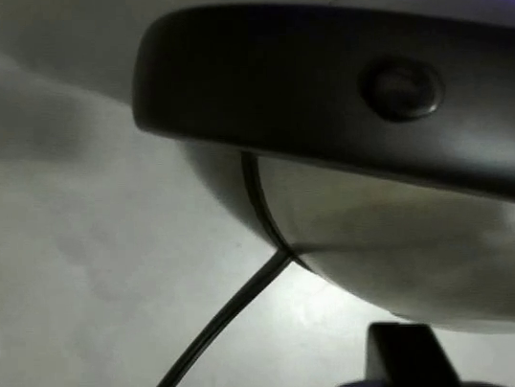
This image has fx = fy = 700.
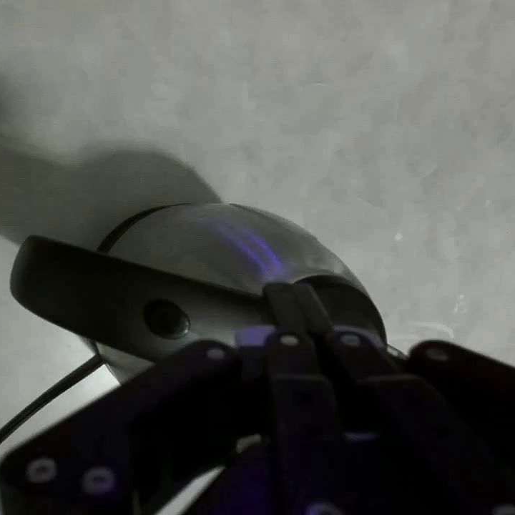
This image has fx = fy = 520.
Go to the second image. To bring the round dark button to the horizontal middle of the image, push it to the right.
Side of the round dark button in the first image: right.
